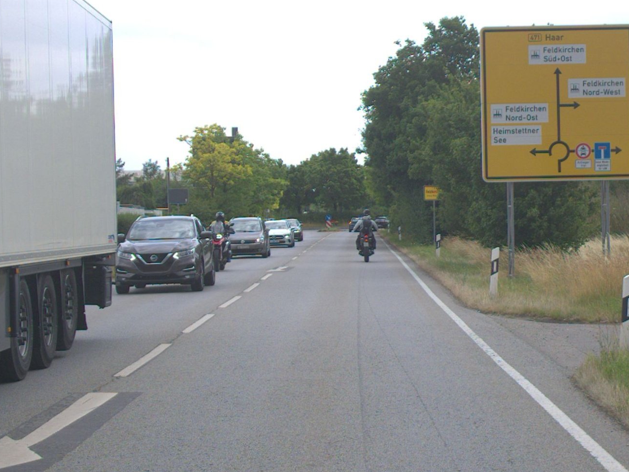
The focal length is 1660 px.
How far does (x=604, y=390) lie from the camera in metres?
14.0

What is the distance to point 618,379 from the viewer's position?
14.1 meters

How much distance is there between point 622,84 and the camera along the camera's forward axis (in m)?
37.5

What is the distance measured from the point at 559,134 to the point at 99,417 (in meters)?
26.3

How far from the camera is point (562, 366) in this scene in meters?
16.8

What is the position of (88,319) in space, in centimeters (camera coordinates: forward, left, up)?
(1856, 250, -92)

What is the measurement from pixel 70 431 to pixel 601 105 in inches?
1078

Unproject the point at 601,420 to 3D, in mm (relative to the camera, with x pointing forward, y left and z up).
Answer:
(12193, -2112, -1354)

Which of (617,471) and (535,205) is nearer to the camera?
(617,471)

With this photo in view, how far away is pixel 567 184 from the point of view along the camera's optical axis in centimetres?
4224

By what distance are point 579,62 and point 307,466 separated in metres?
28.7

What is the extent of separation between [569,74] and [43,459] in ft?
93.9

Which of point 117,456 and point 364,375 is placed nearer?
point 117,456

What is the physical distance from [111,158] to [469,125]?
92.2 ft

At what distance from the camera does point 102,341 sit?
2014 centimetres

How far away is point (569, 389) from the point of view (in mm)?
14416

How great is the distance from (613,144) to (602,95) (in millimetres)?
1129

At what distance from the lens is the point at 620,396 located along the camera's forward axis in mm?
13256

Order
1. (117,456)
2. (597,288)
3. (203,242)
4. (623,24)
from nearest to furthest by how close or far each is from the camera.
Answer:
(117,456) → (597,288) → (203,242) → (623,24)

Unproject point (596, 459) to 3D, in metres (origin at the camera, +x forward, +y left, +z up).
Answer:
(10.38, -1.77, -1.39)

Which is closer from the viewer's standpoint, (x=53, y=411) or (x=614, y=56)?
(x=53, y=411)

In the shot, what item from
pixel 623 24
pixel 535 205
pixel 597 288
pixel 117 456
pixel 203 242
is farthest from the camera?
pixel 535 205

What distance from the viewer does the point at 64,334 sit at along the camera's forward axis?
55.8ft
